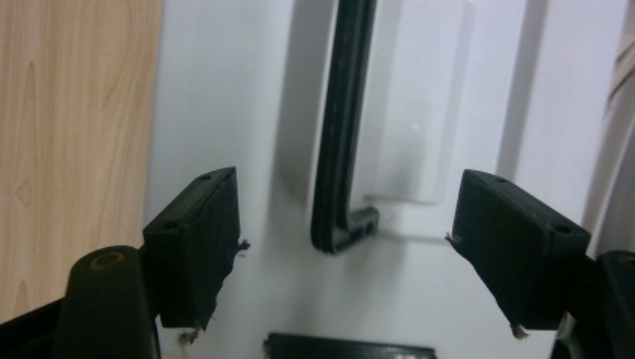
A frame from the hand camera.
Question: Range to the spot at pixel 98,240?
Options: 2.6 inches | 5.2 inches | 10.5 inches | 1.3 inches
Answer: 10.5 inches

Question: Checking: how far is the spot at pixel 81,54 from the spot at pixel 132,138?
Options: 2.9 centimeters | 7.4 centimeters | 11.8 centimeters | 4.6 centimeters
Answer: 7.4 centimeters

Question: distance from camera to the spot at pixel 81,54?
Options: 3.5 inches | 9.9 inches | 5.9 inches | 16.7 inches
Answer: 9.9 inches

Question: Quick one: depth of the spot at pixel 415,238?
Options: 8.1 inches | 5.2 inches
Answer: 5.2 inches

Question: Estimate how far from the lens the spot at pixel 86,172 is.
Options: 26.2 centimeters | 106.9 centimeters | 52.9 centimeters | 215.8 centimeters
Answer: 26.2 centimeters

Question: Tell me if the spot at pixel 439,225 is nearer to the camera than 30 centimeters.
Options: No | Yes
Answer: Yes

